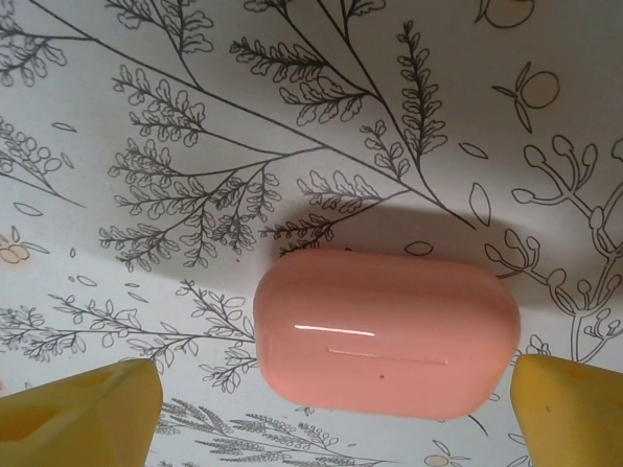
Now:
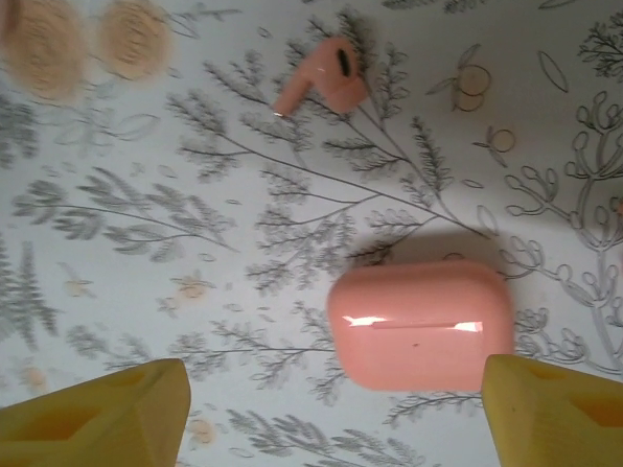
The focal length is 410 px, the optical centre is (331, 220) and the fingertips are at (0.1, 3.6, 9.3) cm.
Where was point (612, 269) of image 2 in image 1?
[615, 278]
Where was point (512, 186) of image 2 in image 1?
[530, 162]
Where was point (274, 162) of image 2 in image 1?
[138, 66]
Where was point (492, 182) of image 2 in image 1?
[504, 152]
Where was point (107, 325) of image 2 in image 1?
out of view
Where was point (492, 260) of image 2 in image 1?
[471, 256]
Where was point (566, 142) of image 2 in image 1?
out of view
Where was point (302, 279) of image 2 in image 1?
[192, 254]
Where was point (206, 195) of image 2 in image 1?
[8, 110]
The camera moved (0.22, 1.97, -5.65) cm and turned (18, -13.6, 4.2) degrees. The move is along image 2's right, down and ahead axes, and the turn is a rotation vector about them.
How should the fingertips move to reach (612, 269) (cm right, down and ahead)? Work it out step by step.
Same point in image 1: (615, 278)
Lens distortion: small
Corrected for the turn = (615, 278) rotated by (-18, 13.6, -4.2) degrees = (849, 421)
Disparity in x = 849 - 612 = 237 px
Pixels from centre = 849 - 331 = 518 px
Depth = (focal length · move right - pixels from centre · move ahead) / disparity = (410 · 0.22 - 518 · (-5.65)) / 237 = (90.2 - (-2926.7)) / 237 = 3016.9 / 237 = 12.7 cm
Right of the camera = (x - centre x) · depth / focal length = (612 - 331) · 12.7 / 410 = 8.7 cm
Down from the camera = (y - centre y) · depth / focal length = (269 - 220) · 12.7 / 410 = 1.5 cm
Offset = (right, down, depth) - fingertips = (8.7, 1.5, 12.7) - (0.1, 3.6, 9.3) = (8.6, -2.1, 3.4) cm
Is that point where the fingertips would close? no
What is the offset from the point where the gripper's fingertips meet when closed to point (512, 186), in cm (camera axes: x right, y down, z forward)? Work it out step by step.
Same point in image 1: (530, 162)
Lens distortion: small
Corrected for the turn = (530, 162) rotated by (-18, 13.6, -4.2) degrees = (668, 273)
Disparity in x = 668 - 512 = 156 px
Pixels from centre = 668 - 331 = 337 px
Depth = (focal length · move right - pixels from centre · move ahead) / disparity = (410 · 0.22 - 337 · (-5.65)) / 156 = (90.2 - (-1904.05)) / 156 = 1994.25 / 156 = 12.8 cm
Right of the camera = (x - centre x) · depth / focal length = (512 - 331) · 12.8 / 410 = 5.7 cm
Down from the camera = (y - centre y) · depth / focal length = (186 - 220) · 12.8 / 410 = -1.1 cm
Offset = (right, down, depth) - fingertips = (5.7, -1.1, 12.8) - (0.1, 3.6, 9.3) = (5.6, -4.7, 3.5) cm
Is that point where the fingertips would close? no
